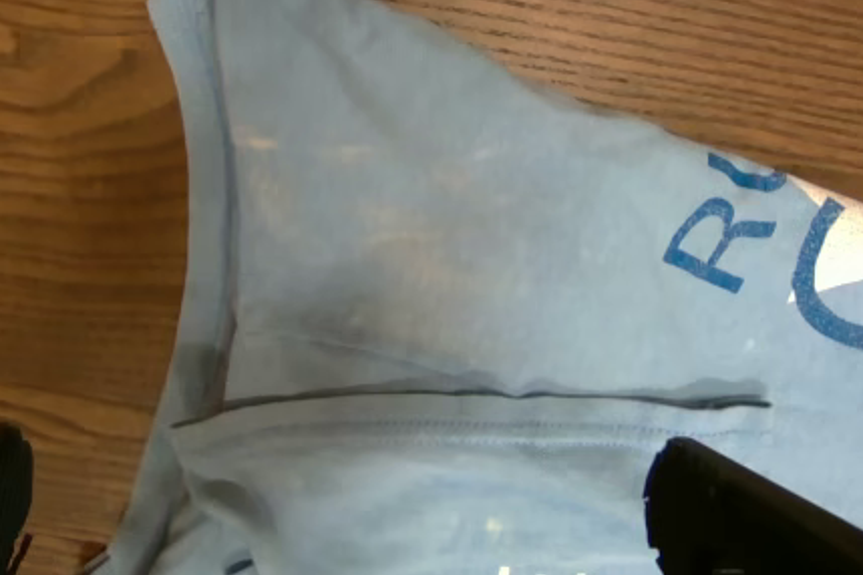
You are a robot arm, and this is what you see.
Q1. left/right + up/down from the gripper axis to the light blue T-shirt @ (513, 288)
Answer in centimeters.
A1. 5.6cm right, then 3.9cm down

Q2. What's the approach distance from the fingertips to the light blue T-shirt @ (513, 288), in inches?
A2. Roughly 4.5in

